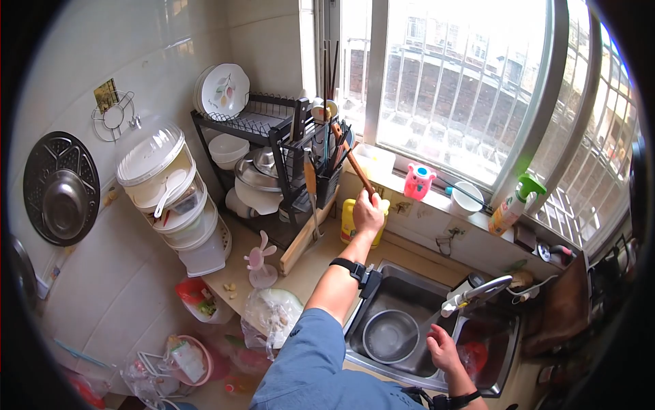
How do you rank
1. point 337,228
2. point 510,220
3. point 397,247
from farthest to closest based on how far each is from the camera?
1. point 337,228
2. point 397,247
3. point 510,220

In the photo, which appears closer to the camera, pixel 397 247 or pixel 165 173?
pixel 165 173

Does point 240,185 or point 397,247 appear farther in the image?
point 397,247

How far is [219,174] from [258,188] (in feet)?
1.090

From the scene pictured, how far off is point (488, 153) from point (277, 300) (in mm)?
1203

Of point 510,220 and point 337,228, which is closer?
point 510,220

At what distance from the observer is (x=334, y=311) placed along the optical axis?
0.342m

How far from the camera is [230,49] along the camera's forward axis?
58.8 centimetres

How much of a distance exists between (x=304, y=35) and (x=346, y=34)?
67.4 cm

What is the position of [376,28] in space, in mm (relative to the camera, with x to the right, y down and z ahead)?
(133, -448, 437)

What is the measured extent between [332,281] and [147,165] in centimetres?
52.0

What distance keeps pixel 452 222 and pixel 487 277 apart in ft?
1.141

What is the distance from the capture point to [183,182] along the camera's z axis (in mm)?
467

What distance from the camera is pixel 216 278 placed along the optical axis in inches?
26.35

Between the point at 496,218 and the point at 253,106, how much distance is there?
85.4cm

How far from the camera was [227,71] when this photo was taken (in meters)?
0.541

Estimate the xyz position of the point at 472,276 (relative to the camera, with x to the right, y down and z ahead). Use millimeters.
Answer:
(415, 243, 461)

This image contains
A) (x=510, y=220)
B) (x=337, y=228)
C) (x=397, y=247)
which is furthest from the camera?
(x=337, y=228)

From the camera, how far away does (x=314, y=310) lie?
32.3cm

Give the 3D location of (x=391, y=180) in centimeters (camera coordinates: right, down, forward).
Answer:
(20.7, -3.6, 65.7)

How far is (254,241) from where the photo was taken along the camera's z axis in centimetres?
81.3

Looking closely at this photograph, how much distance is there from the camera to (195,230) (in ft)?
1.845

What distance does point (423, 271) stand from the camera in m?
0.690
